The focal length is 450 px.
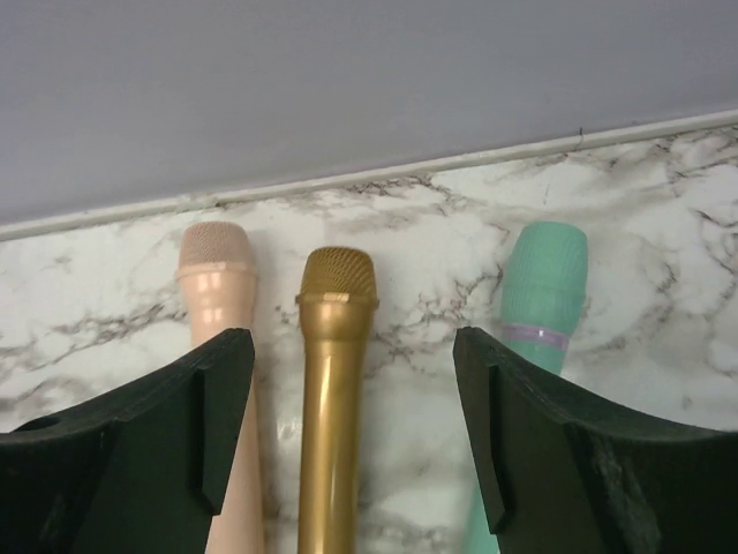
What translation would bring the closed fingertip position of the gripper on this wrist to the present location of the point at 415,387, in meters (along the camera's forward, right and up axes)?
(0.130, 0.033, -0.047)

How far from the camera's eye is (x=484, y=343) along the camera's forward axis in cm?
12.3

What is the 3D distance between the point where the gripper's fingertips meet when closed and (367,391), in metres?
0.142

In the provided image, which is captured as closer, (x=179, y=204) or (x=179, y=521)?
(x=179, y=521)

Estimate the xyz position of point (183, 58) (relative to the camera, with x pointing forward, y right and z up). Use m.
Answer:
(0.204, -0.085, 0.100)

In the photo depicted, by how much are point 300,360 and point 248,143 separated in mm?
140

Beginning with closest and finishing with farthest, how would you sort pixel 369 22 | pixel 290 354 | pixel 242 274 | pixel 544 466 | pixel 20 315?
pixel 544 466, pixel 369 22, pixel 242 274, pixel 290 354, pixel 20 315

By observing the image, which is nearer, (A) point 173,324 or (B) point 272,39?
(B) point 272,39

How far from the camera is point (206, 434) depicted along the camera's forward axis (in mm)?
109

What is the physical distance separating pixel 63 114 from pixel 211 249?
101 millimetres

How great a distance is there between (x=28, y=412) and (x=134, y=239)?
13.6 cm

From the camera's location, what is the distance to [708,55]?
9.76 inches

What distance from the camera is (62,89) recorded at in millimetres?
215

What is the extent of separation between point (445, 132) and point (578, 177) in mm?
93

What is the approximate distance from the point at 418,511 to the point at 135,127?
272mm

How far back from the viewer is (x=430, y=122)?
28.0 centimetres

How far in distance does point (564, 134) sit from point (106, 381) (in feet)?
1.157

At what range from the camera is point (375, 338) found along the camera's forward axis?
289 millimetres

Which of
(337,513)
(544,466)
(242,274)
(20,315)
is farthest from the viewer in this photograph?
(20,315)

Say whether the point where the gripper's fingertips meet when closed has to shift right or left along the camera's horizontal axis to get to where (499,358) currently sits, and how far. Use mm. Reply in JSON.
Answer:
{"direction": "right", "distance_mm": 37}

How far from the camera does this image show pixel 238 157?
293 millimetres

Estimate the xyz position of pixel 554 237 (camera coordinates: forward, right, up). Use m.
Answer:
(0.253, 0.102, 0.024)

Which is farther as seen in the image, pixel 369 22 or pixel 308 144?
pixel 308 144

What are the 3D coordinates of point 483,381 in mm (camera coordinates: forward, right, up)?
(116, 29, -26)

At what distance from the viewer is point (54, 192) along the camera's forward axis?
0.307 meters

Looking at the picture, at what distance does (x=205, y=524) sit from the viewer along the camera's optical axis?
0.108 metres

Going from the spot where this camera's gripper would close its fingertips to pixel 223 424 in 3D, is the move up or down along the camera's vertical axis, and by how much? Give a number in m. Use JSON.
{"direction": "down", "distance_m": 0.019}
